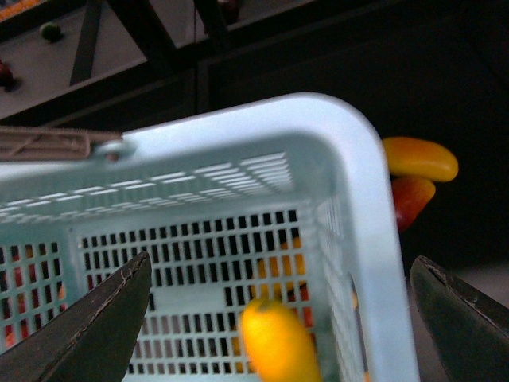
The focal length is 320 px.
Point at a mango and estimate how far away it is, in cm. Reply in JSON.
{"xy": [278, 346], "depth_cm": 29.2}
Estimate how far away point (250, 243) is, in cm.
36.5
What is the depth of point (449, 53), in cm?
60.6
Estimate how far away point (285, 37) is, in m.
0.671
